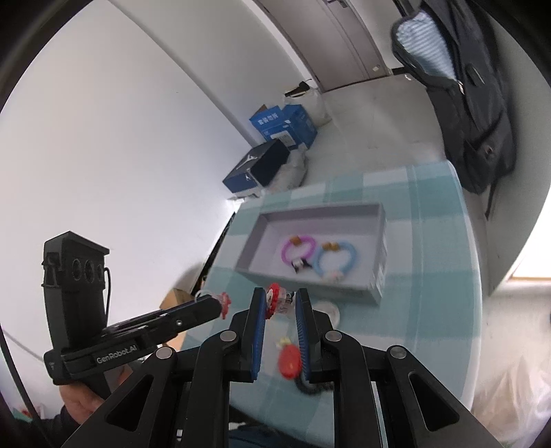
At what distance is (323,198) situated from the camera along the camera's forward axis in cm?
35.1

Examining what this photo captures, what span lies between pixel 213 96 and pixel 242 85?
310 millimetres

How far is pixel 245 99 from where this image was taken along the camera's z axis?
129.2 centimetres

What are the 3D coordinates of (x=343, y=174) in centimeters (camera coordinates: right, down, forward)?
(32.1, -33.5, 103.2)

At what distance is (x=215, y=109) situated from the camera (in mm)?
1104

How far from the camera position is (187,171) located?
1026 mm

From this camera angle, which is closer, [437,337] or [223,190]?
[437,337]

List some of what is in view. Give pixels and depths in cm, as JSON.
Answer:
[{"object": "red ornament", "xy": [289, 360], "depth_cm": 21.6}]

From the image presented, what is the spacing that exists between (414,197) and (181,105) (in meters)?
1.232

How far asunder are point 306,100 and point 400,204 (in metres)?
1.384

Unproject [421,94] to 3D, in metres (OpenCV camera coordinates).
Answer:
(1.048, -1.082, 1.053)

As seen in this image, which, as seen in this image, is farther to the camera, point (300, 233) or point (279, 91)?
point (279, 91)

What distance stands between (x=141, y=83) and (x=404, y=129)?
4.906 ft

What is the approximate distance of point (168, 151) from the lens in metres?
0.930

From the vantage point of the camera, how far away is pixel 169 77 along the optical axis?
0.829 m

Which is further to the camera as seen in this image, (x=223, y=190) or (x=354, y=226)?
(x=223, y=190)

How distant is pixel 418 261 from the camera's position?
204mm

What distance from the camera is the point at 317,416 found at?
16.6 cm
